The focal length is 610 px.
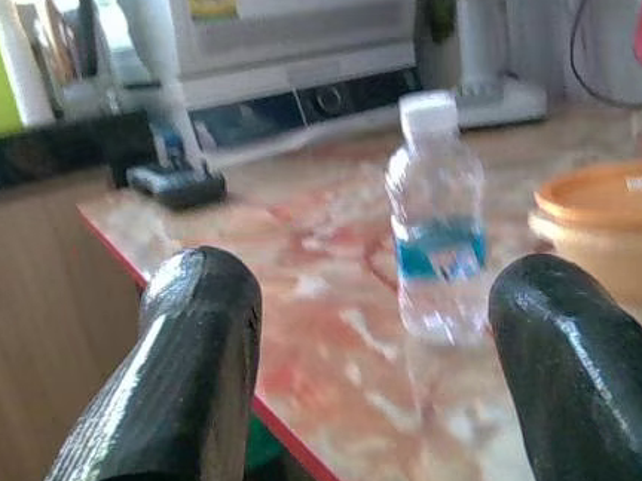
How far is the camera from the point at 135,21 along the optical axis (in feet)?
3.84

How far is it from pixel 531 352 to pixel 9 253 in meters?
1.12

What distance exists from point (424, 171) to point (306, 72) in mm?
931

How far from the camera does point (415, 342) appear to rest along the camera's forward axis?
33.5 centimetres

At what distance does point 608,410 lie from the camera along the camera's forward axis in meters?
0.07

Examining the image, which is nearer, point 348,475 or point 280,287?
point 348,475

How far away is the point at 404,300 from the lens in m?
0.33

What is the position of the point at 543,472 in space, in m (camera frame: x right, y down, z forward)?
(0.032, 0.034, 0.086)

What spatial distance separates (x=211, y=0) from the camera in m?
1.04

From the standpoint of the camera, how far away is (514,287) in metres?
0.09

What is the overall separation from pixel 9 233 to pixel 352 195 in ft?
2.24

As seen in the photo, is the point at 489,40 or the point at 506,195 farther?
the point at 489,40

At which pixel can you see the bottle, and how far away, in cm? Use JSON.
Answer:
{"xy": [437, 238], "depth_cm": 30.7}

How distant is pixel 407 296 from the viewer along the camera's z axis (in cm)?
32.6

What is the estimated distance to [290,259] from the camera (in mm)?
500

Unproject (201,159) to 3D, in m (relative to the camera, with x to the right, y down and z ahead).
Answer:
(-0.216, -0.147, 1.105)

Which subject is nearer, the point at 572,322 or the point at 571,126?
the point at 572,322
